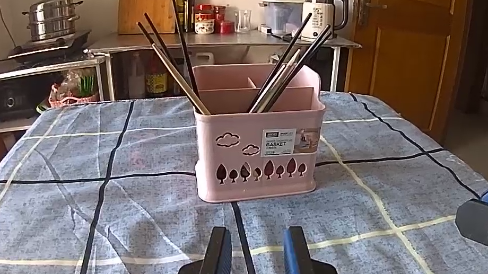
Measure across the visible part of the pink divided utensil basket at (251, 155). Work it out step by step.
Real size ≈ 13.9 cm
Opposite edges: (196, 133), (319, 131)
Size in the image = √((319 − 196)² + (133 − 131)²) = 123 px
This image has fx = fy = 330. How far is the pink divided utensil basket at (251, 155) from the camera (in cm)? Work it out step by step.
Distance from the camera = focal length × real size ÷ size in the image = 330 × 13.9 ÷ 123 = 37.3 cm
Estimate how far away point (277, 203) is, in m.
0.378
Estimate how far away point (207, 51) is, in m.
1.618
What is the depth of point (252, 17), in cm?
167.3
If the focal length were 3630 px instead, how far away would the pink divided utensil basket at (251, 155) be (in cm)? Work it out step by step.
Distance from the camera = focal length × real size ÷ size in the image = 3630 × 13.9 ÷ 123 = 410.2 cm
